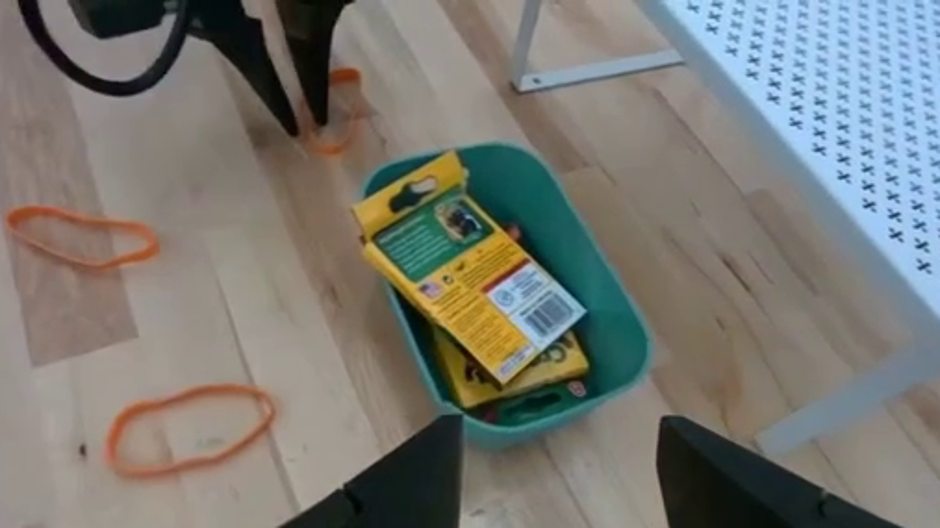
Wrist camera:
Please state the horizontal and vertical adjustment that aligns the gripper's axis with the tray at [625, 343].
4.8 centimeters to the right, 5.2 centimeters down
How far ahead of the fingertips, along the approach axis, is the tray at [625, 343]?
18.5 centimeters
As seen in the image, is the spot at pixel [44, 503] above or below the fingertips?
below
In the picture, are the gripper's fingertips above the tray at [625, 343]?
no
